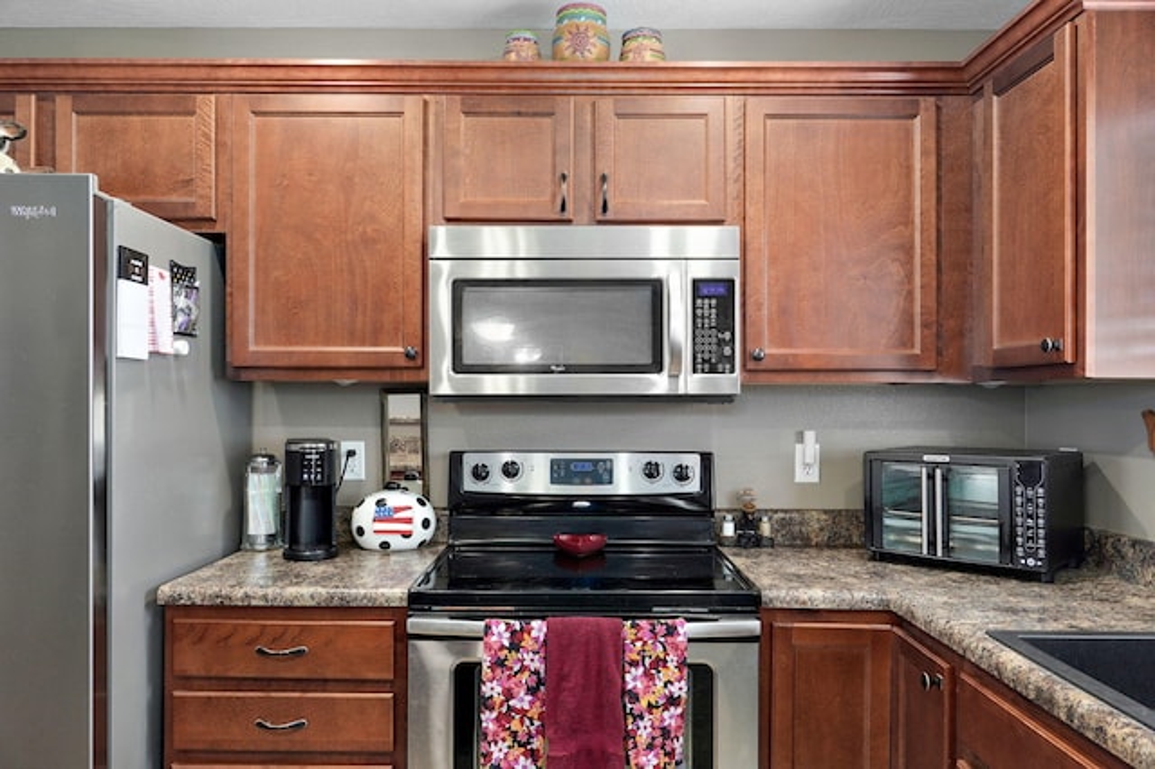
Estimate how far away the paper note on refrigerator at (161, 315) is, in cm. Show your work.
Endpoints: (160, 268), (162, 354)
Actual size ~ 20.1 cm
Size in the image = sqrt((162 - 160)**2 + (354 - 268)**2) = 86 px
Focal length ~ 820 px
Distance = focal length * actual size / size in the image = 820 * 20.1 / 86 = 191.7 cm
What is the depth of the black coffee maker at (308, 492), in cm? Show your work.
Endpoints: (312, 438), (312, 561)
Actual size ~ 33.2 cm
Size in the image = 561 - 438 = 123 px
Distance = focal length * actual size / size in the image = 820 * 33.2 / 123 = 221.3 cm
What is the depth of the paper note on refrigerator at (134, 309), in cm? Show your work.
Endpoints: (133, 248), (132, 360)
Actual size ~ 24.4 cm
Size in the image = sqrt((133 - 132)**2 + (360 - 248)**2) = 112 px
Distance = focal length * actual size / size in the image = 820 * 24.4 / 112 = 178.6 cm
